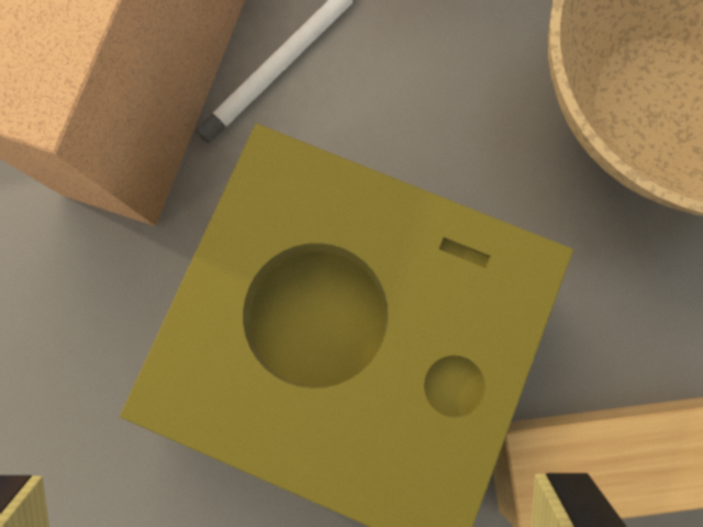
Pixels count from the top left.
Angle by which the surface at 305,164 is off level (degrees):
0
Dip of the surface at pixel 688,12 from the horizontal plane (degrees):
49
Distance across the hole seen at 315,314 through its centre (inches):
2.1
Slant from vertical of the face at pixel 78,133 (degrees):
0
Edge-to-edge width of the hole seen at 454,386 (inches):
0.9
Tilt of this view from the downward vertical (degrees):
10
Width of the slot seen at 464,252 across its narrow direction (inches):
0.2
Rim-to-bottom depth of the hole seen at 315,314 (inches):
0.7
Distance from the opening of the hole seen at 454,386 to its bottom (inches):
0.2
